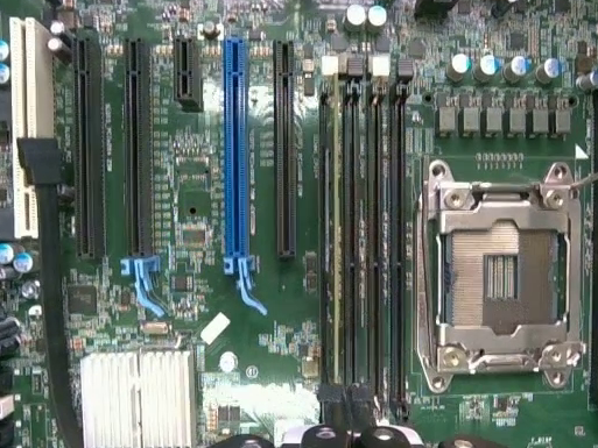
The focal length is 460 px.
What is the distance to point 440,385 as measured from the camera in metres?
0.20

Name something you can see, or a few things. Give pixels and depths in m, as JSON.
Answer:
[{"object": "finned heat sink", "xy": [136, 399], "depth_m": 0.190}, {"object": "ram", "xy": [336, 248], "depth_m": 0.199}, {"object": "empty silver processor socket", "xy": [499, 271], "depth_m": 0.199}, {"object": "motherboard", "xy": [195, 224], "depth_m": 0.201}]

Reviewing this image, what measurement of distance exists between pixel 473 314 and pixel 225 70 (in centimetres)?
15.0

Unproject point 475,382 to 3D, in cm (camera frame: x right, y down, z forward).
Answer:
(8.0, 7.2, 20.0)

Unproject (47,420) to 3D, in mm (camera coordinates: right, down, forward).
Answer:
(-109, 85, 199)

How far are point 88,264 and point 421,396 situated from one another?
0.16 metres

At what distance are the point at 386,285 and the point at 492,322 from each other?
0.05 m

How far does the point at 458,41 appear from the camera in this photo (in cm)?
20.3

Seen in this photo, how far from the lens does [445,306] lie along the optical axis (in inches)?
7.79

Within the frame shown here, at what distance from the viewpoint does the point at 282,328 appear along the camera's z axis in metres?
0.20

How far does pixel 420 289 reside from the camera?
0.20m

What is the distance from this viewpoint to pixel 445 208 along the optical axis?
0.649 feet

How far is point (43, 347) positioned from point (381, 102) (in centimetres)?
17.8

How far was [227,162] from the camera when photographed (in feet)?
0.63

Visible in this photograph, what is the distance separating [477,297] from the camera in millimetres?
198
